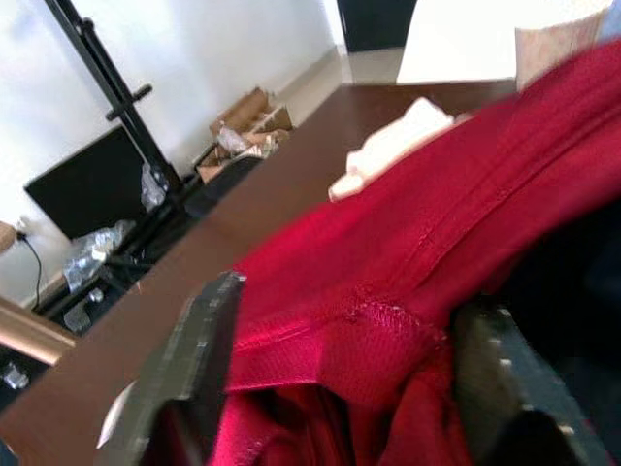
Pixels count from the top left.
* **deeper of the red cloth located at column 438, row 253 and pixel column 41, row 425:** Pixel column 41, row 425.
